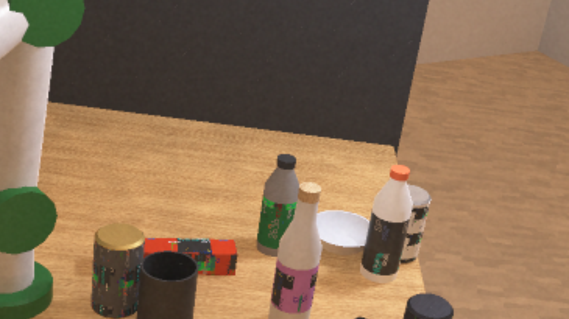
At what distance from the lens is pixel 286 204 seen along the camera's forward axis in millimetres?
1535

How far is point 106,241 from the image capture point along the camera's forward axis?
4.382ft

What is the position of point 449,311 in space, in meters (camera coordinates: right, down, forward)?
(0.223, 0.208, 1.282)

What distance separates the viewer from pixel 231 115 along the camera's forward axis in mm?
1990

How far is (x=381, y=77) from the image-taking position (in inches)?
76.71

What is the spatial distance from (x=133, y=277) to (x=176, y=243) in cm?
15.5

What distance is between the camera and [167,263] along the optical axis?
54.19 inches

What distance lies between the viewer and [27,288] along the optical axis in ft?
4.49

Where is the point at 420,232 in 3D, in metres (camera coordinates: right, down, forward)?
(0.225, 0.122, 1.585)

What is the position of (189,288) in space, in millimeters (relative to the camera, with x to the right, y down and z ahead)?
(-127, 175, 1325)

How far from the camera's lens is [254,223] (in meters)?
1.67

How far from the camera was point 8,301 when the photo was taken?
52.71 inches

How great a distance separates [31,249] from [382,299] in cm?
52.5

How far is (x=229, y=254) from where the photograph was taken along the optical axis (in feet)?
4.91
